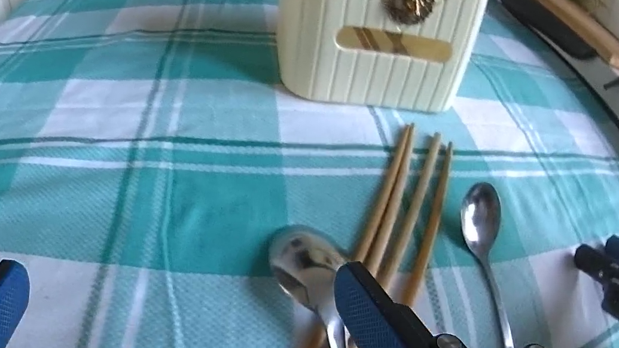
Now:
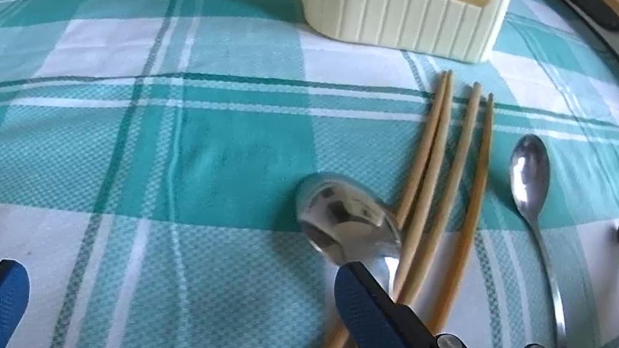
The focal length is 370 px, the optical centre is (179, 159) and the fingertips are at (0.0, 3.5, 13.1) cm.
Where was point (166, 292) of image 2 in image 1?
[164, 328]
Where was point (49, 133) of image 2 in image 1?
[57, 191]
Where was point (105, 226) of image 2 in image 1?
[111, 274]
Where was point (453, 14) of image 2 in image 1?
[416, 72]
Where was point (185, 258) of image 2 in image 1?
[178, 300]
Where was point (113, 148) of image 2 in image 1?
[115, 206]
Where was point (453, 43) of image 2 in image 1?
[416, 97]
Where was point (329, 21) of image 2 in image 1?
[302, 84]
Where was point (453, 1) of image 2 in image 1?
[416, 60]
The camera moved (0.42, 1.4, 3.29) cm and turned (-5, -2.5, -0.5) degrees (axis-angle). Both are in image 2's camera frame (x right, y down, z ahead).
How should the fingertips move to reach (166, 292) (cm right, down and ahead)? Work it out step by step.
In image 1: (164, 328)
Lens distortion: too large to triangulate
Estimated depth ≈ 13.2 cm
Right of the camera ≈ -0.5 cm
Down from the camera ≈ 5.0 cm
From the fingertips = (right, down, depth) - fingertips = (-0.5, 5.0, 13.2) - (0.0, 3.5, 13.1) = (-0.5, 1.5, 0.1) cm
Between the fingers? maybe
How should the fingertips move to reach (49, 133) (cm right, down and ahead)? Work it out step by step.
In image 1: (57, 191)
Lens distortion: small
With the camera's turn undone = (57, 191) rotated by (5, 2.5, 0.5) degrees = (75, 157)
Disparity in x = 75 - 49 = 26 px
Pixels from centre = 75 - 179 = -104 px
Depth = (focal length × move right - pixels from centre × move ahead) / disparity = (370 × 0.42 - (-104) × 3.29) / 26 = (155.4 - (-342.16)) / 26 = 497.56 / 26 = 19.1 cm
Right of the camera ≈ -7.0 cm
Down from the camera ≈ -1.4 cm
From the fingertips = (right, down, depth) - fingertips = (-7.0, -1.4, 19.1) - (0.0, 3.5, 13.1) = (-7.0, -4.9, 6.0) cm
Between the fingers? no
